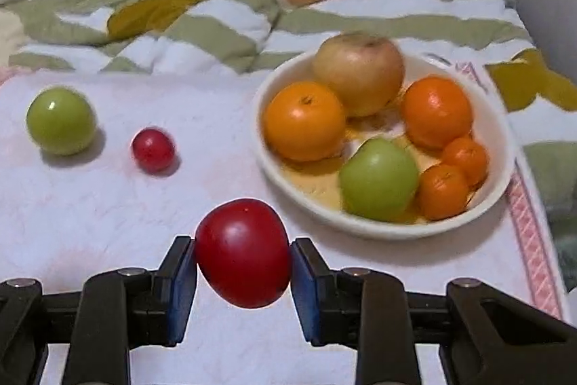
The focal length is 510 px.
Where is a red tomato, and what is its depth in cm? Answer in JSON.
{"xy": [241, 243], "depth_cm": 13.5}
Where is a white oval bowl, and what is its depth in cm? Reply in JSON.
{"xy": [490, 120], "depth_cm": 37.1}
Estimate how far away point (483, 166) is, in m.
0.335
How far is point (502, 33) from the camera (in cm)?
80.8
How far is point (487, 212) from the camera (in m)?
0.338
